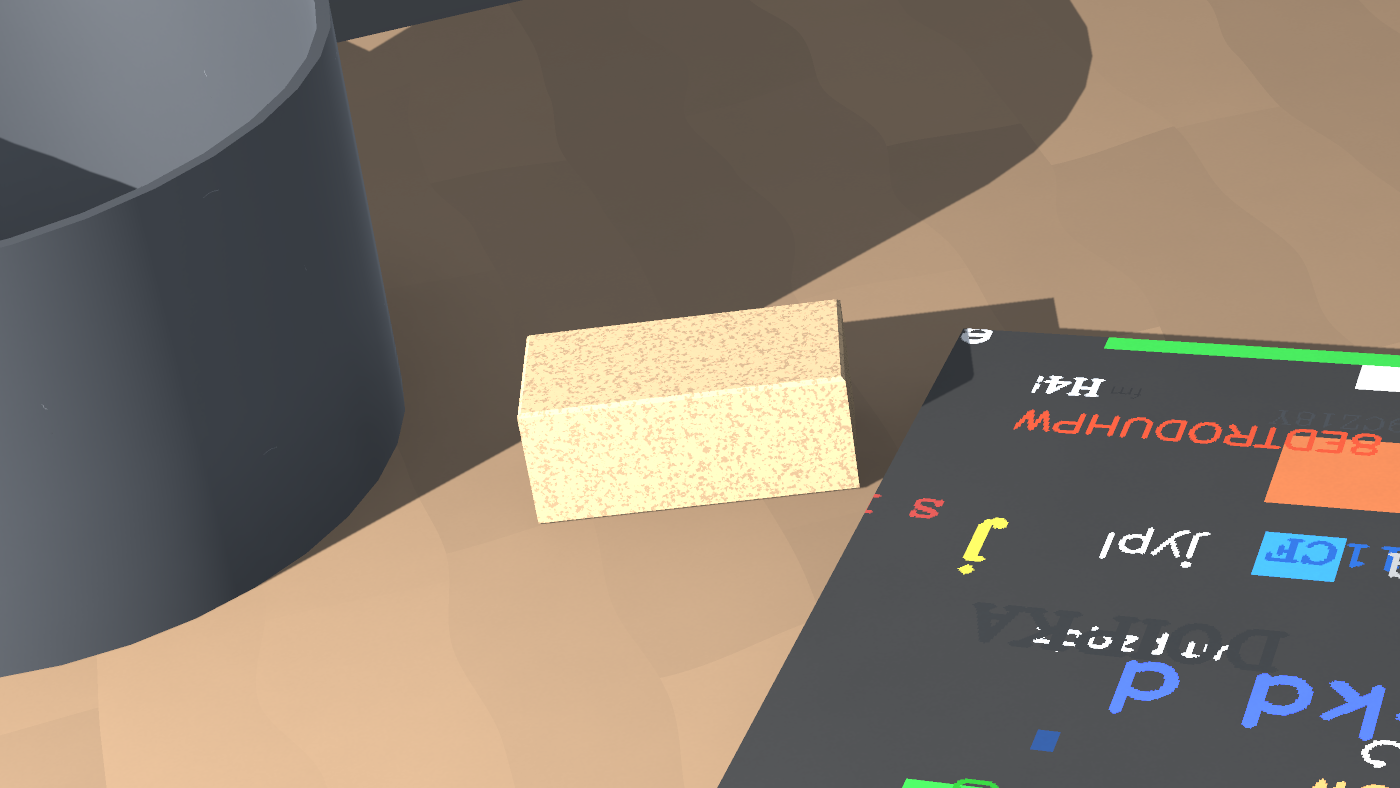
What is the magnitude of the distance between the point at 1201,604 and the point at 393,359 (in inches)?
8.01

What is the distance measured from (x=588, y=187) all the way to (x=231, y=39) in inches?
4.22

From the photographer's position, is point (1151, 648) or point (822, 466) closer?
point (1151, 648)

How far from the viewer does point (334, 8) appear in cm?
251.7

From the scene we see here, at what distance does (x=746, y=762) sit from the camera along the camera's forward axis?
1.722 feet

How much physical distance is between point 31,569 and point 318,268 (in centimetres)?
8.5

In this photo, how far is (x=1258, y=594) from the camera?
1.791ft

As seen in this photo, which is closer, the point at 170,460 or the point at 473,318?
the point at 170,460

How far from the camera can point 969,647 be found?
21.44 inches

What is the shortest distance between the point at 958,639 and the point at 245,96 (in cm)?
24.3

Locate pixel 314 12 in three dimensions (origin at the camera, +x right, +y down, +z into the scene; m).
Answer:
(-0.083, -0.082, 0.639)

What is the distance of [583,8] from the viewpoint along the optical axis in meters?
0.849

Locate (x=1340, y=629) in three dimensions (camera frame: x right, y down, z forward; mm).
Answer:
(115, 42, 534)

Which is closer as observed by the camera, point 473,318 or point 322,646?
point 322,646

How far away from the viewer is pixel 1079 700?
0.527 metres

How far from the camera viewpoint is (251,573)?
0.615 metres

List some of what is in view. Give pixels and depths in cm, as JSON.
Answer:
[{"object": "box", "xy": [688, 412], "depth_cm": 60.6}]

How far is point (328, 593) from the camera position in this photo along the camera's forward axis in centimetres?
61.1
